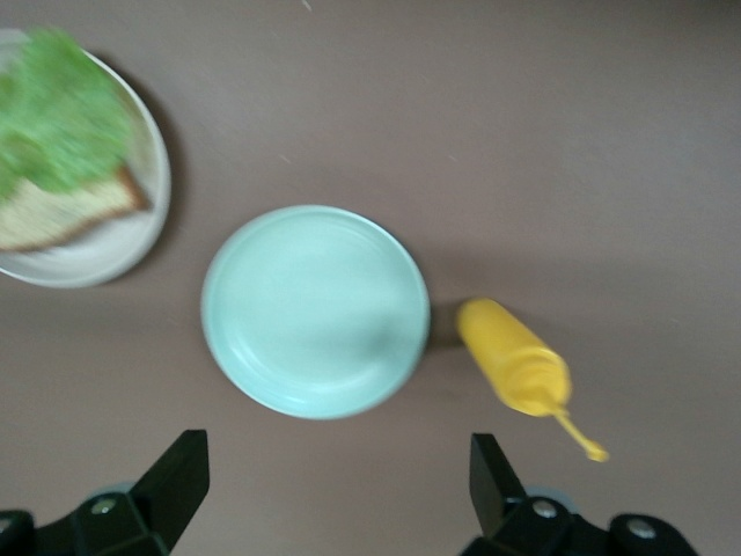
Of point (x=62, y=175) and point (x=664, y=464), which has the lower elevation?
Point (x=664, y=464).
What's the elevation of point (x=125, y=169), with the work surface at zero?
2.0 cm.
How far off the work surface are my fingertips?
26.5 cm.
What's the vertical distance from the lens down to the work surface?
41.2 cm.
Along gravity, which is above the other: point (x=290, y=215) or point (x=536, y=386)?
Point (x=536, y=386).
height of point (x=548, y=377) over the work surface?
15.4 cm.
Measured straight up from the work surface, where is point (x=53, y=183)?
3.3 cm.
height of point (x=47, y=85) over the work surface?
4.0 cm.
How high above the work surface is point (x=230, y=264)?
1.9 cm.
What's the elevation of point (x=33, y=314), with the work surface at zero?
0.0 cm.
